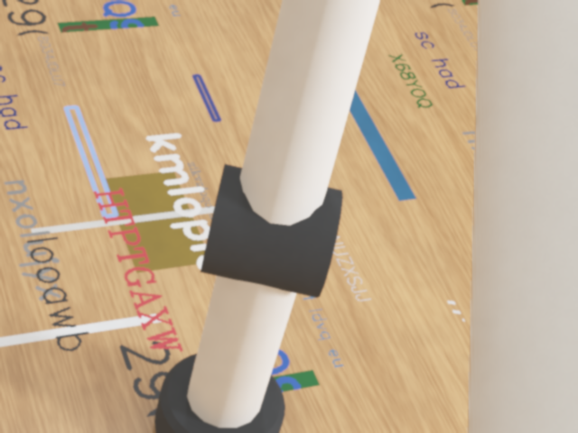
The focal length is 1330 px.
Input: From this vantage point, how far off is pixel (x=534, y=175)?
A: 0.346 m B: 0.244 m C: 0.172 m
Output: B
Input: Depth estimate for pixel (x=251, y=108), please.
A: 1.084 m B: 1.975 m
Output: A
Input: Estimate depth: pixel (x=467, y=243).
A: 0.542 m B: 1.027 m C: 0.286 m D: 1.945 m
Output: B
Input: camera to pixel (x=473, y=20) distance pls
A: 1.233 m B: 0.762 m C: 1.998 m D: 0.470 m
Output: A
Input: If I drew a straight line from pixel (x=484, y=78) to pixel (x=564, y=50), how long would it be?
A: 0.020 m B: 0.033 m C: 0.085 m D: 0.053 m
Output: A
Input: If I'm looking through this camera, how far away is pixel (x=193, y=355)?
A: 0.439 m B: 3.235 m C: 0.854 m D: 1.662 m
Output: C
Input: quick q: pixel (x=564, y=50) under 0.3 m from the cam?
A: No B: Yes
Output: B
